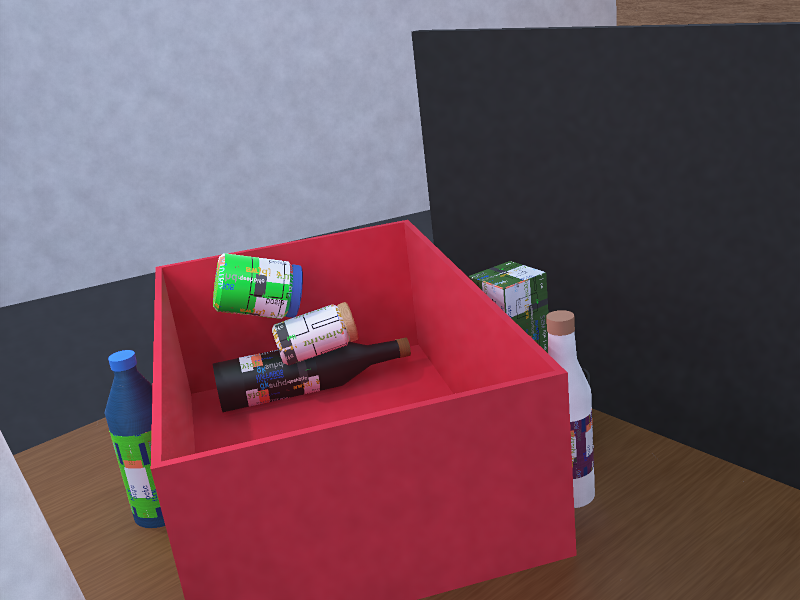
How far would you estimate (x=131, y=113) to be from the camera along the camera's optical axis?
402.6 cm

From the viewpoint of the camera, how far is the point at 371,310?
55.51 inches

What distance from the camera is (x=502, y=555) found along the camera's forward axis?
0.89 m

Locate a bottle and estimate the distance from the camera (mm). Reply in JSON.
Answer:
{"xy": [133, 436], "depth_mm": 1007}

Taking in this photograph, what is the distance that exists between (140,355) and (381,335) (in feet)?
7.08

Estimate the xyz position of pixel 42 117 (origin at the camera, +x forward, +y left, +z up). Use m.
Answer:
(3.889, 1.619, 0.827)

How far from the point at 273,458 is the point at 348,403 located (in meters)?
0.50

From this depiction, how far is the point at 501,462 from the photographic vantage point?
0.85m

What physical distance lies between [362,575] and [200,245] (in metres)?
3.66

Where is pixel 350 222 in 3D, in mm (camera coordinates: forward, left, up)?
(4612, 266, 416)

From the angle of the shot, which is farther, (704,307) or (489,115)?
(489,115)

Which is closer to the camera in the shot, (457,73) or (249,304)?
(249,304)

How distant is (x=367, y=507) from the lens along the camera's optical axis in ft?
2.73

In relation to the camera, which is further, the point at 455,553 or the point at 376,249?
the point at 376,249

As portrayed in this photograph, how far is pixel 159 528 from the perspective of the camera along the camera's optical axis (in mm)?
1053

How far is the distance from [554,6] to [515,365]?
4.13 meters

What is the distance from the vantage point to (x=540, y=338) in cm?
112.8

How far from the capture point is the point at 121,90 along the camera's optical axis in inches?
156.67
